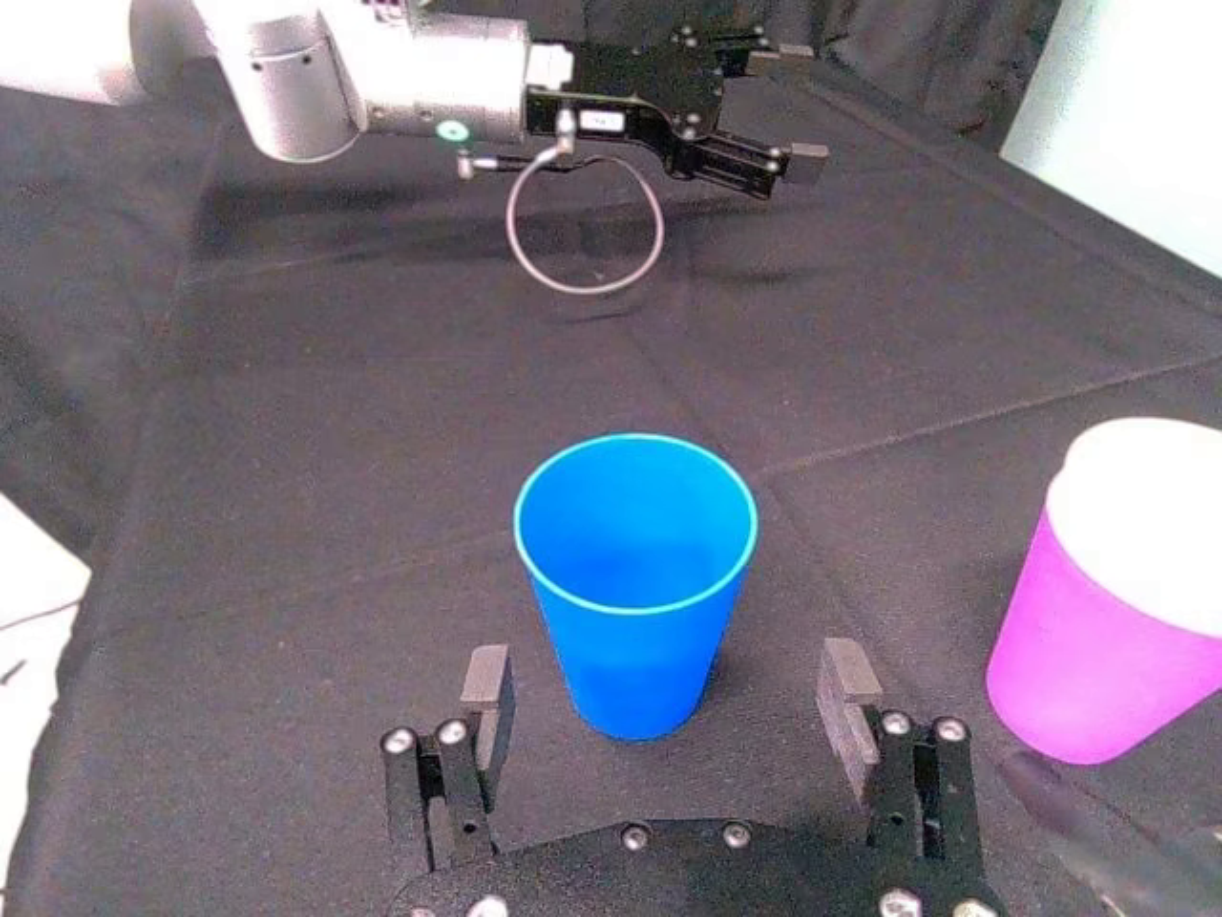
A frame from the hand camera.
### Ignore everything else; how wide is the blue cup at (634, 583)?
5.8 cm

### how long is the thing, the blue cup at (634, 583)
8.8 cm

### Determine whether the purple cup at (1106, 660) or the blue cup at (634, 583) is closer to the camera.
the purple cup

